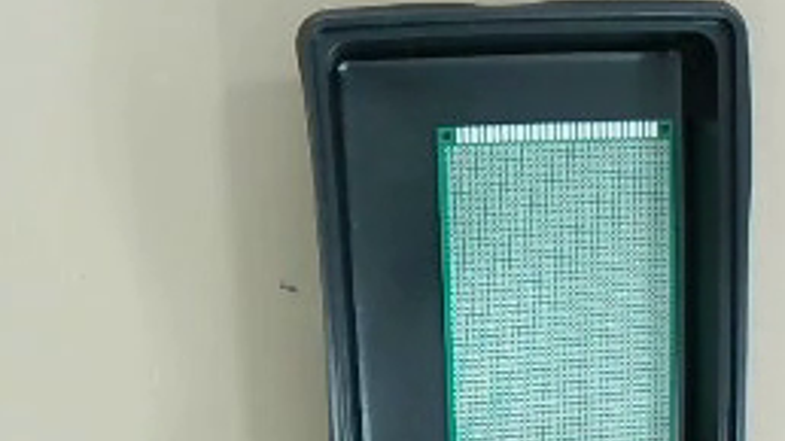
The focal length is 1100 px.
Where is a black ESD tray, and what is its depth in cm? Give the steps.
Location: (394, 74)
Opposite edges: (328, 313), (744, 286)
Apparent span = √((744 - 328)² + (313 - 286)²) = 417 px
True span ≈ 13.2 cm
Distance = focal length × true span / apparent span = 1100 × 13.2 / 417 = 34.8 cm
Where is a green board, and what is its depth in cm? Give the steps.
Location: (555, 211)
Opposite edges: (444, 302), (676, 297)
Apparent span = √((676 - 444)² + (302 - 297)²) = 232 px
True span ≈ 7.9 cm
Distance = focal length × true span / apparent span = 1100 × 7.9 / 232 = 37.5 cm
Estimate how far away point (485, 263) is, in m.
0.355
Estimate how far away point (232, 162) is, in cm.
34.3
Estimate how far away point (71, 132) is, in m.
0.337
